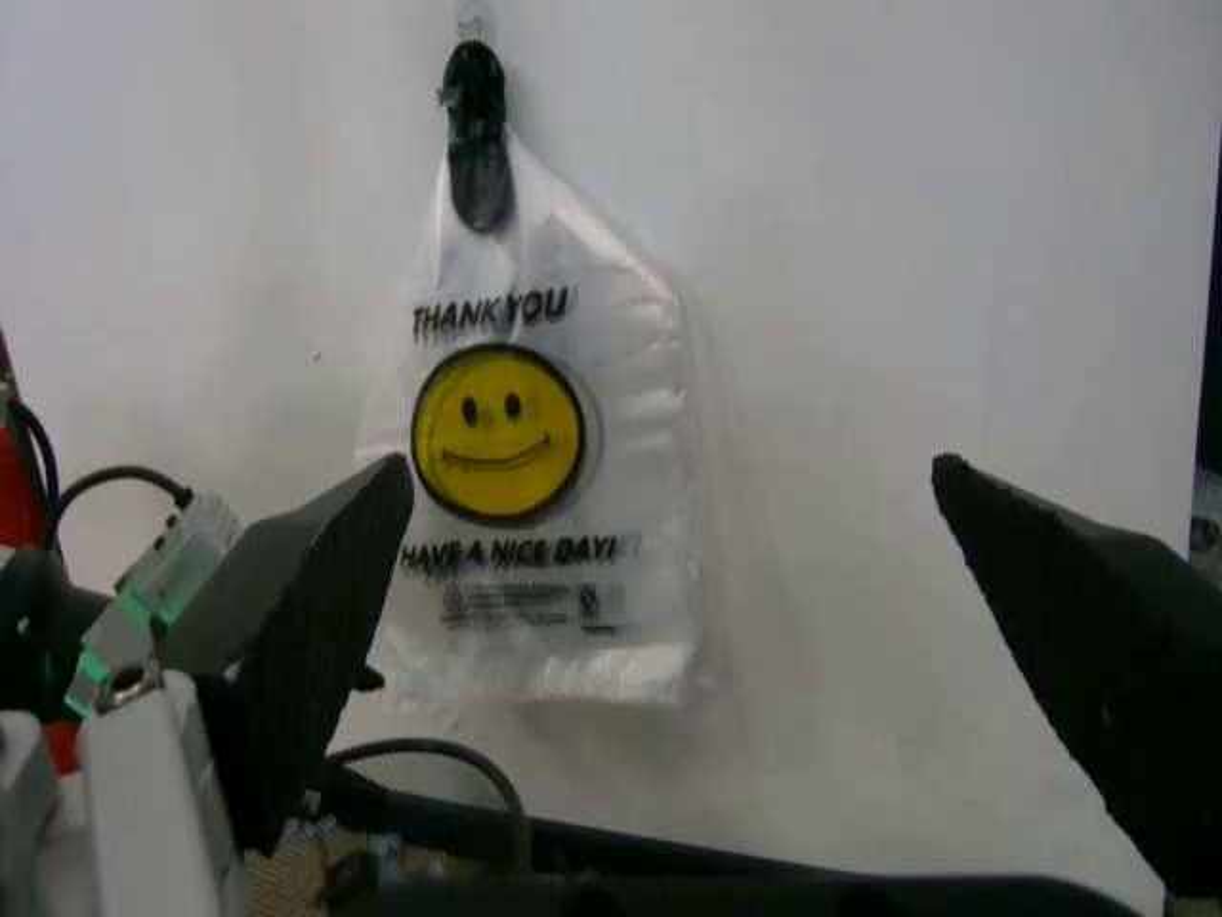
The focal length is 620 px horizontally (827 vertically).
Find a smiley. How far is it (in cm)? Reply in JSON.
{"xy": [499, 428], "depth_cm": 53.5}
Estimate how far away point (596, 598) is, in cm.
53.8
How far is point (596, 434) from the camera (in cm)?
52.2
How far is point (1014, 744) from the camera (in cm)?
49.0
